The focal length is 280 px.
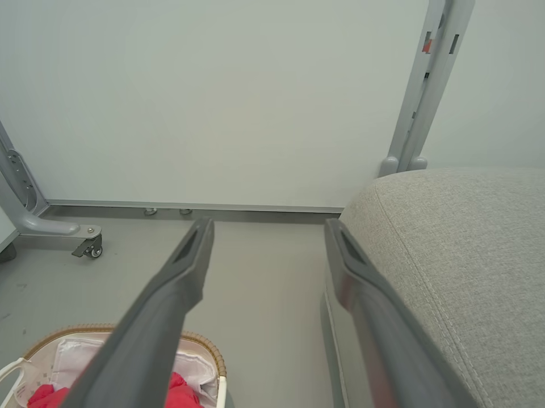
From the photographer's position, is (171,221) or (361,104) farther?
(171,221)

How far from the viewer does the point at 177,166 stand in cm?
71.3

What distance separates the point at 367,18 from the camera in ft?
1.733

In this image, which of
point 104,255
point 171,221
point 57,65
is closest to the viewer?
point 57,65

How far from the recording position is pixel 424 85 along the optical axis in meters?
0.610

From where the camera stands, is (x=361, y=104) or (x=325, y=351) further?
(x=361, y=104)

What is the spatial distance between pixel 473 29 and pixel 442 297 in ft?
1.845

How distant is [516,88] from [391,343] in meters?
0.781

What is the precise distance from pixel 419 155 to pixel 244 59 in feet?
1.547

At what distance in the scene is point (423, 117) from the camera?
64.2 cm

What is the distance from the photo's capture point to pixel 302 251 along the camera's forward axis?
75.3 centimetres

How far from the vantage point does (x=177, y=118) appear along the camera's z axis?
0.638m

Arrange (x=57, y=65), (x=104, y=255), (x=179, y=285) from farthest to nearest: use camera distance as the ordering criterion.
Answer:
(x=104, y=255) > (x=57, y=65) > (x=179, y=285)

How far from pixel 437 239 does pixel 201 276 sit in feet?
0.956

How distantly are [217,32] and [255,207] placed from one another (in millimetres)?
439

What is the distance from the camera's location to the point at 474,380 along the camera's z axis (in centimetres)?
20.3

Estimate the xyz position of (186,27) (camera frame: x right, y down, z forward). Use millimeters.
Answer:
(-169, -349, 530)

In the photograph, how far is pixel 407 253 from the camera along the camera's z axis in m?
0.306

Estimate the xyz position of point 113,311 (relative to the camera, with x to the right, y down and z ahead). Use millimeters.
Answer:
(-350, 239, 588)

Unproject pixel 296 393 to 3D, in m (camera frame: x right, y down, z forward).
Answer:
(0.041, 0.329, 0.477)

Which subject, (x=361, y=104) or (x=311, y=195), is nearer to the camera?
(x=361, y=104)

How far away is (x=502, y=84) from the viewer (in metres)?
0.593

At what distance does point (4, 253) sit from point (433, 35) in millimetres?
1131
